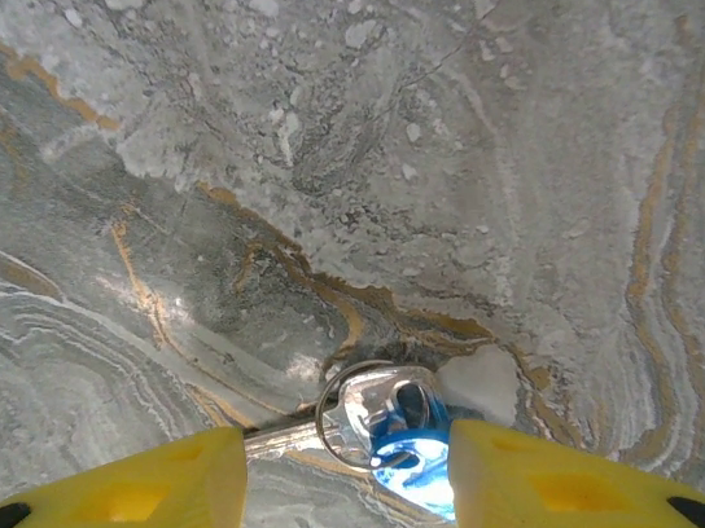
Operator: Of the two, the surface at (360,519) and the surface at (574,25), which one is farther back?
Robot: surface at (360,519)
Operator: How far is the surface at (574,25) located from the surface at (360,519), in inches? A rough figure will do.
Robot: 4
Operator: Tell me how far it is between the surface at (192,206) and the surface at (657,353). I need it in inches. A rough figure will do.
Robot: 4
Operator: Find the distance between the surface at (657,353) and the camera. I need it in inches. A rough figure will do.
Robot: 4
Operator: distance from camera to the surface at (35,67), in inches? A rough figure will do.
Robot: 3
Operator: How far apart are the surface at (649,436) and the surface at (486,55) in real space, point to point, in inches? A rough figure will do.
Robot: 3
